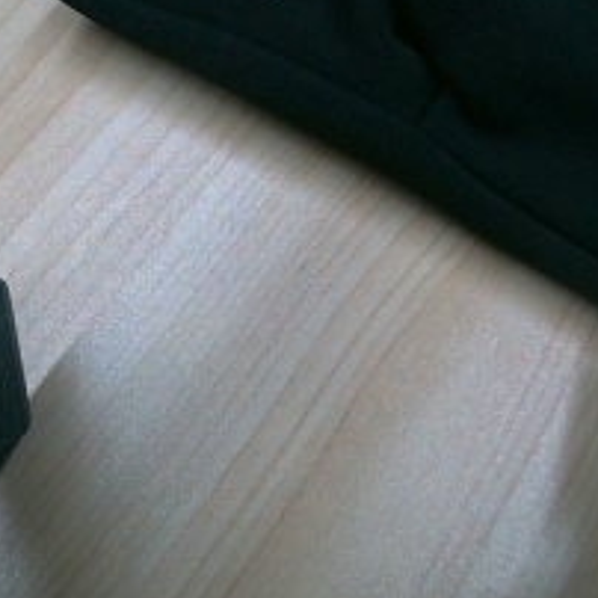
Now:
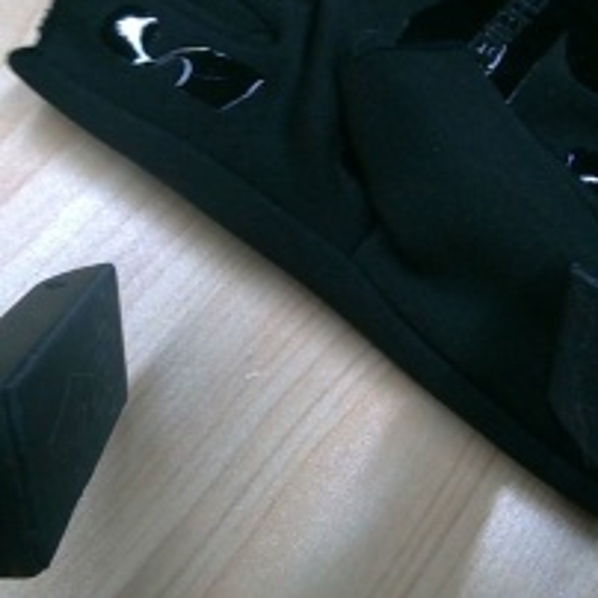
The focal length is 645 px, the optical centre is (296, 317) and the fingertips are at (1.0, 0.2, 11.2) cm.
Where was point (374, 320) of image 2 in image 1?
[452, 190]
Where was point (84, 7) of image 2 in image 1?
out of view
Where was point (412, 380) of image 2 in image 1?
[500, 250]
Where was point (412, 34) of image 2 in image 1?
out of view
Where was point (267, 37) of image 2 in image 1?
out of view
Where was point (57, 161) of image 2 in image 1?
[93, 81]
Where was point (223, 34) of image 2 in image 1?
out of view
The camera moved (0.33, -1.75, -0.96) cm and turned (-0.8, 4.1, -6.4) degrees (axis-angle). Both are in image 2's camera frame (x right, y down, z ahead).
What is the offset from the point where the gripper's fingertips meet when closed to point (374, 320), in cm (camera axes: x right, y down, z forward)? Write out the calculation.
Same point in image 1: (452, 190)
Lens distortion: small
Without the rotation = (452, 190) rotated by (0.8, -4.1, 6.4) degrees = (418, 198)
Shift in y = 198 - 320 = -122 px
Pixels from centre = 198 - 317 = -119 px
Depth = (focal length × move down - pixels from centre × move ahead) / shift = (645 × (-1.75) - (-119) × (-0.96)) / (-122) = (-1128.75 - 114.24) / (-122) = -1242.99 / (-122) = 10.2 cm
Right of the camera = (x - centre x) × depth / focal length = (374 - 296) × 10.2 / 645 = 1.2 cm
Down from the camera = (y - centre y) × depth / focal length = (320 - 317) × 10.2 / 645 = 0.0 cm
Offset = (right, down, depth) - fingertips = (1.2, 0.0, 10.2) - (1.0, 0.2, 11.2) = (0.2, -0.2, -1.0) cm
Between the fingers? yes
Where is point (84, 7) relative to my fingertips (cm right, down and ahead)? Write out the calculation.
Same point in image 1: out of view, so can't triangulate
Depth ≈ 12.8 cm
Right of the camera = (x - centre x) × depth / focal length = (84 - 296) × 12.8 / 645 = -4.2 cm
Down from the camera = (y - centre y) × depth / focal length = (7 - 317) × 12.8 / 645 = -6.2 cm
Offset = (right, down, depth) - fingertips = (-4.2, -6.2, 12.8) - (1.0, 0.2, 11.2) = (-5.2, -6.4, 1.6) cm
Between the fingers? no
